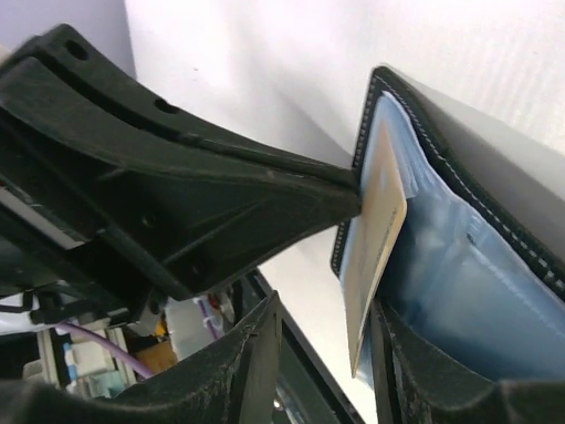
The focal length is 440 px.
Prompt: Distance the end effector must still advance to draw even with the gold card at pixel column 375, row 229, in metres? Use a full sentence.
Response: The fingertips would draw even with the gold card at pixel column 375, row 229 after a forward move of 0.025 metres.

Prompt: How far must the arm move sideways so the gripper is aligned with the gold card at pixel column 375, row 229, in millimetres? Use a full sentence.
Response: The sideways correction needed to align the end effector with the gold card at pixel column 375, row 229 is 18 millimetres right.

